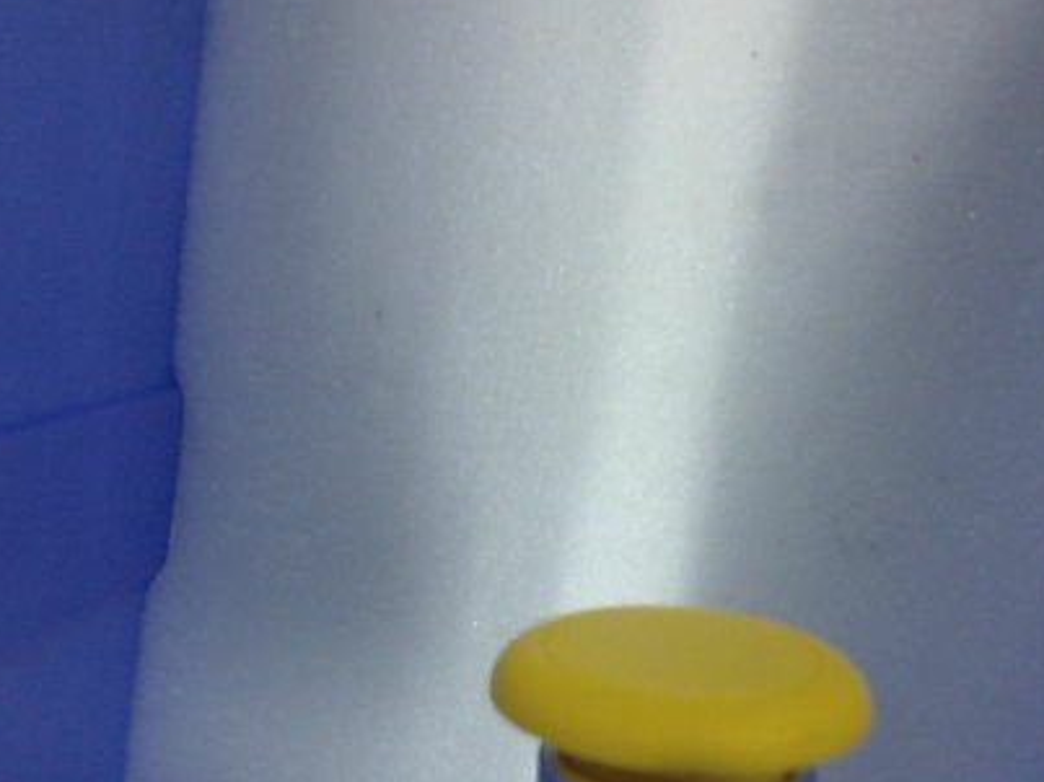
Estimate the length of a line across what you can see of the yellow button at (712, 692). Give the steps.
Physical size ≈ 4.4 cm
Endpoints: (492, 681), (868, 701)
Size in pixels = √((868 − 492)² + (701 − 681)²) = 377 px
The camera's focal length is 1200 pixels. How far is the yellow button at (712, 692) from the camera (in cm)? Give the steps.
Depth = focal length × physical size / size in pixels = 1200 × 4.4 / 377 = 14.0 cm
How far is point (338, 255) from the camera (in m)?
0.217
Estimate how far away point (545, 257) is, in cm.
21.7
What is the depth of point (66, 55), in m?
0.162
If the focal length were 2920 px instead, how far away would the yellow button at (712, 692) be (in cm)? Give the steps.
Depth = focal length × physical size / size in pixels = 2920 × 4.4 / 377 = 34.1 cm
